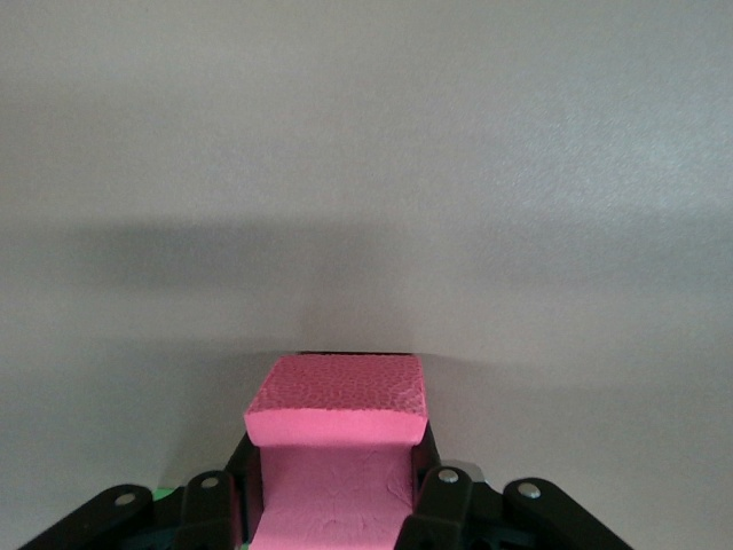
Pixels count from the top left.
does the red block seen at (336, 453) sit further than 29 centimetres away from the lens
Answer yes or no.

No.

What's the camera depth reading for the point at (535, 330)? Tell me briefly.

I'd say 18.7 centimetres.

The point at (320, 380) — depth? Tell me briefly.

Close to 15.0 centimetres.

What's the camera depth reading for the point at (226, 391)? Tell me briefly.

The camera is 20.2 centimetres from the point at (226, 391).

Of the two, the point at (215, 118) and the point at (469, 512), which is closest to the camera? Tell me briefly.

I'd say the point at (469, 512).

